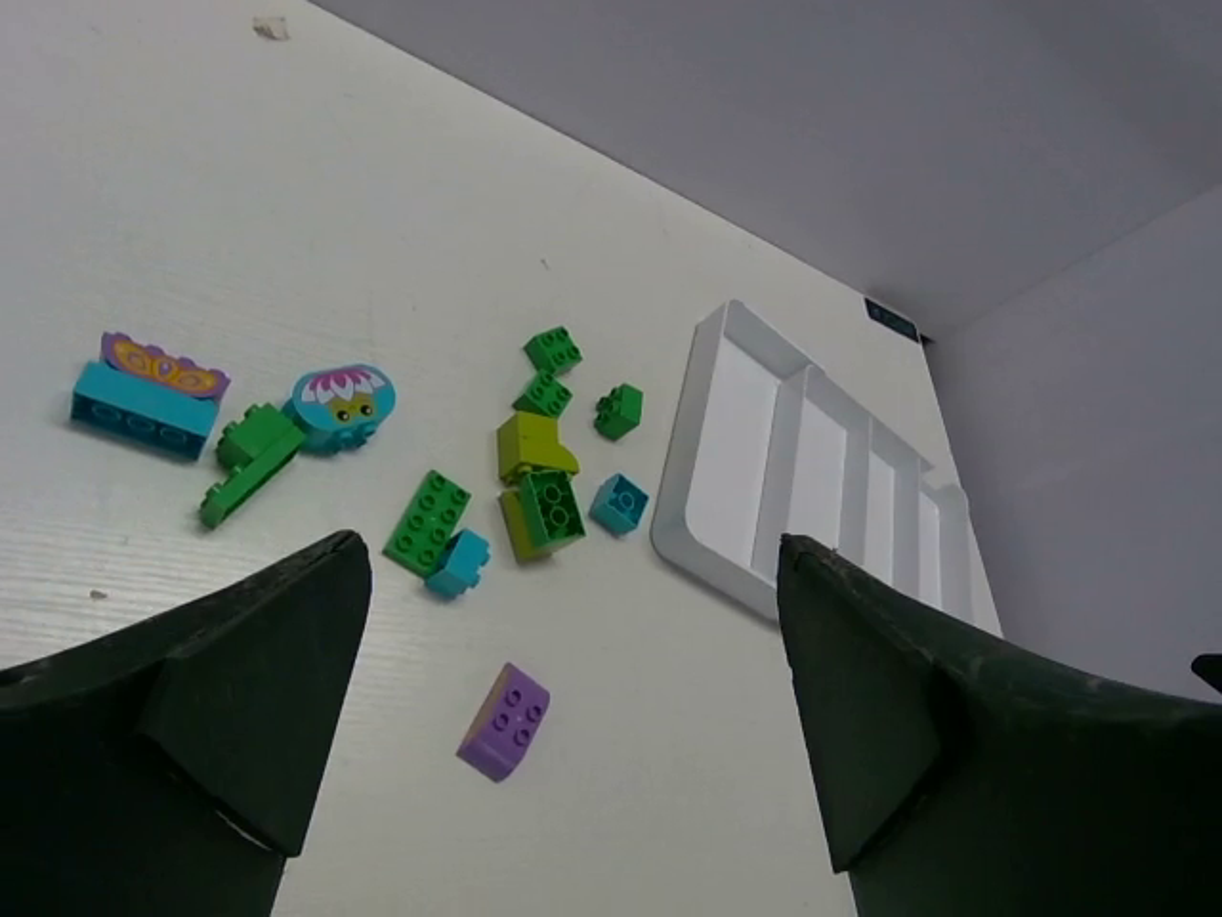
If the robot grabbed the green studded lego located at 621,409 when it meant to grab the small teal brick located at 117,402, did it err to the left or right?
Right.

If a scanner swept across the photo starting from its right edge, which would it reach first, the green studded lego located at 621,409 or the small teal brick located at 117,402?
The green studded lego.

